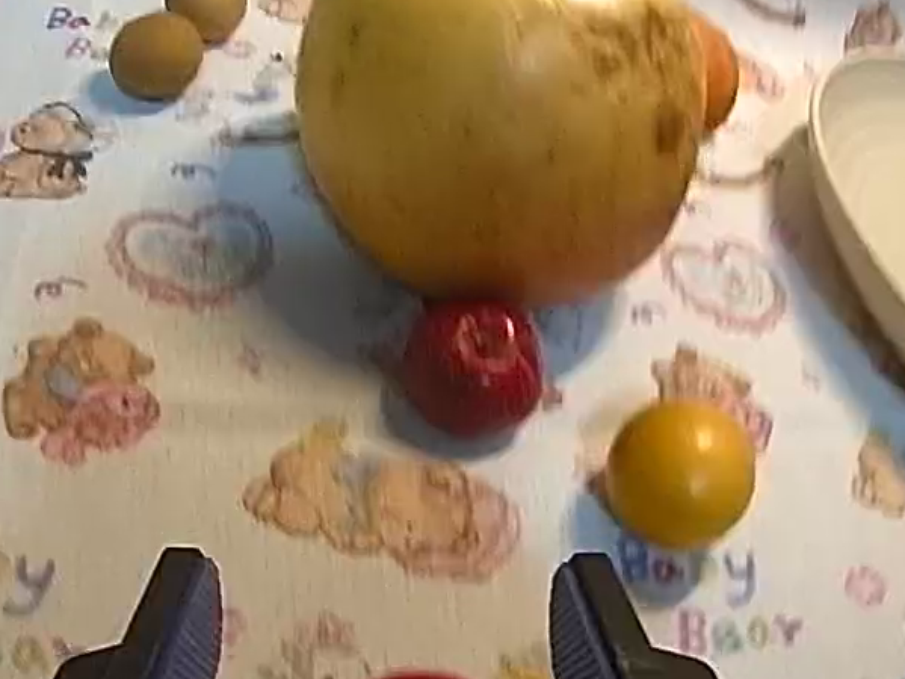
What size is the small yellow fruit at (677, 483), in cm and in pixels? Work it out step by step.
Physical size ≈ 2.7 cm
Opposite edges: (664, 547), (696, 401)
Size in pixels = √((696 - 664)² + (547 - 401)²) = 149 px
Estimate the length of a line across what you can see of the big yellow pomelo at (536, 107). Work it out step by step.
Physical size ≈ 8.0 cm
Opposite edges: (296, 82), (701, 125)
Size in pixels = √((701 - 296)² + (125 - 82)²) = 407 px
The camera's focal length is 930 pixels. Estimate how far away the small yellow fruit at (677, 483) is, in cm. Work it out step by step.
Distance = focal length · physical size / size in pixels = 930 · 2.7 / 149 = 16.9 cm
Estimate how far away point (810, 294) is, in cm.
22.8
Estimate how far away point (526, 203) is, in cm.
16.4
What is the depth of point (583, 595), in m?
0.103
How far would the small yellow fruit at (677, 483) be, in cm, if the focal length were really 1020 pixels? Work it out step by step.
Distance = focal length · physical size / size in pixels = 1020 · 2.7 / 149 = 18.5 cm
